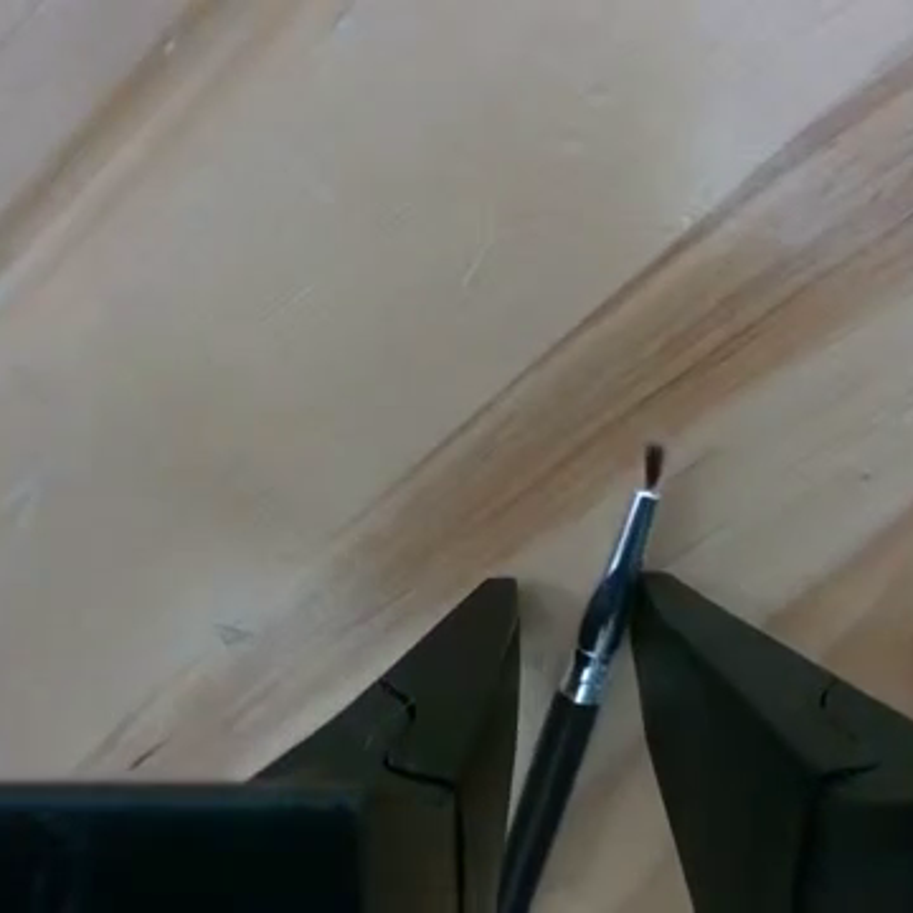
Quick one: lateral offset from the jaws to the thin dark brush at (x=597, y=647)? I'd say 2 millimetres to the right.
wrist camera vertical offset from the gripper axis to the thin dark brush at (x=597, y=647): Just 3 millimetres down.
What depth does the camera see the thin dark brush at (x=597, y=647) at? 106 millimetres or so.
